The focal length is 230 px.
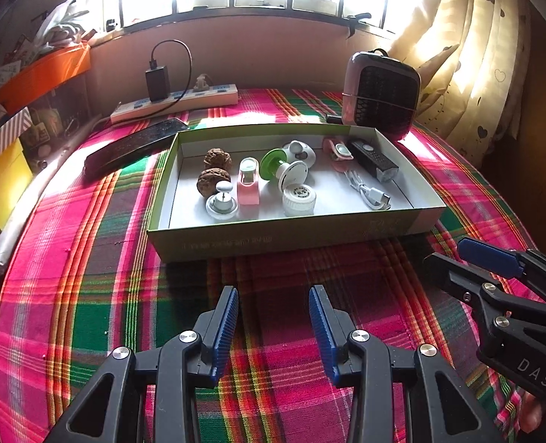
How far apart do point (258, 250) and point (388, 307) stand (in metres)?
0.101

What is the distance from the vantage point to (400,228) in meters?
0.173

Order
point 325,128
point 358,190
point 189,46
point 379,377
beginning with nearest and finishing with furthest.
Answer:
point 379,377 < point 358,190 < point 325,128 < point 189,46

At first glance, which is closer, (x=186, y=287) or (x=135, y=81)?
(x=186, y=287)

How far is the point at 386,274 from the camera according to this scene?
0.159 m

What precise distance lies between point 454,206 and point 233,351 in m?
0.289

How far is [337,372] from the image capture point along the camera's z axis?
0.206 feet

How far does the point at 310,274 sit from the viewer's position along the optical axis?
0.516ft

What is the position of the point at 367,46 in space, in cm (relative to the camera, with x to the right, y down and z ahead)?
(25.8, -48.8, 46.5)

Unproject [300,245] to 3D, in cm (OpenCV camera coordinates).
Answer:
(2.0, 1.7, 16.3)

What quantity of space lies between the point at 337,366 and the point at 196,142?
0.244 meters

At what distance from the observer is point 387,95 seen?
264mm

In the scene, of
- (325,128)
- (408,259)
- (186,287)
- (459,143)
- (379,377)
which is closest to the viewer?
(379,377)

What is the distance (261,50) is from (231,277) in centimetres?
54.7

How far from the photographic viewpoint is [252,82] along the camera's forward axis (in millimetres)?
507

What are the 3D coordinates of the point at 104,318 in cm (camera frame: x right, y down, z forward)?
(-11.9, 6.6, 12.0)

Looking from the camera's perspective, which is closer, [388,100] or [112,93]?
[388,100]

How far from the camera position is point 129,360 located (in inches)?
2.27

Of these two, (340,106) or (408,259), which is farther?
(340,106)

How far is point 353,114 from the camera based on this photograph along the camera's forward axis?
0.296 m

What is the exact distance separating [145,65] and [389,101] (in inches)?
21.15

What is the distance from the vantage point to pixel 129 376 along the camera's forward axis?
0.170 ft

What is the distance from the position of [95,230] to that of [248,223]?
0.159 meters
